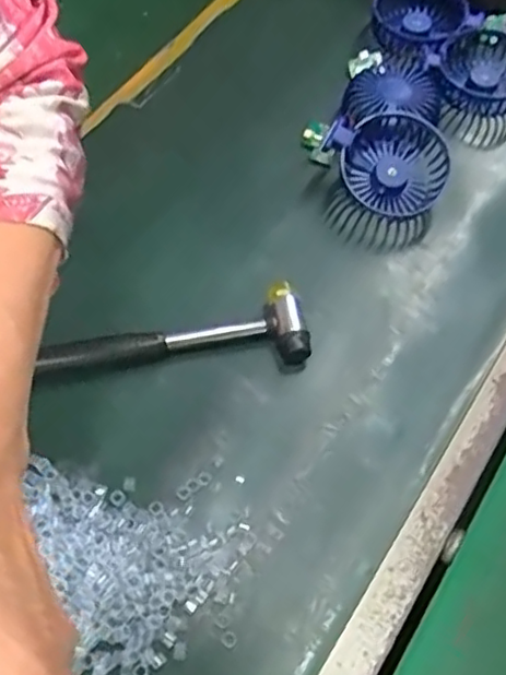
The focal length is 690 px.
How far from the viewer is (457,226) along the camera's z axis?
564 mm

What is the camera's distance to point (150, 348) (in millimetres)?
505

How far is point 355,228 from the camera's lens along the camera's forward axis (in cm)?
59.2

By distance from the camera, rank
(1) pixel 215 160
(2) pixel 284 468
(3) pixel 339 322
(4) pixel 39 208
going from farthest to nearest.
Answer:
(1) pixel 215 160 → (3) pixel 339 322 → (2) pixel 284 468 → (4) pixel 39 208

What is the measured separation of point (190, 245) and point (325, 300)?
135 millimetres

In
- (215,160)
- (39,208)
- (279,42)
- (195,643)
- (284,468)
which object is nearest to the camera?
(39,208)

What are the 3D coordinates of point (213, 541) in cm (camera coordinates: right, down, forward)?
(-2.6, 13.4, 45.2)

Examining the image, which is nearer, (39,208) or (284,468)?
(39,208)

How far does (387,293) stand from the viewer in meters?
0.540

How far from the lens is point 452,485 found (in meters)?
0.475

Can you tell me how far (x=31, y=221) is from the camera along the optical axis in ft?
1.025

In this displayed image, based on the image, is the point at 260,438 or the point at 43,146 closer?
the point at 43,146

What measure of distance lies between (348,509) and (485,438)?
0.114m

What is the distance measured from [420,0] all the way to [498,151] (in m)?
0.190

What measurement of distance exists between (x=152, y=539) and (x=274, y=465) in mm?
95

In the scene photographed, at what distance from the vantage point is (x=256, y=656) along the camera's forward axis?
0.421 meters

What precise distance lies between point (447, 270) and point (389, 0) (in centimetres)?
32.7

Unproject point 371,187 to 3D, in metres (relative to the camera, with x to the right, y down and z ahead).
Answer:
(0.099, -0.126, 0.579)

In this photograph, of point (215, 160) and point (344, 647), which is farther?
point (215, 160)

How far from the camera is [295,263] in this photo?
0.561 metres

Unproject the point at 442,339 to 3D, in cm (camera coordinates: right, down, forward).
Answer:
(14.3, 0.1, 52.1)

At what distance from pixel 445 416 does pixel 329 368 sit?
0.091 metres

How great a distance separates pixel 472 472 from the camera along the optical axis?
0.478 metres
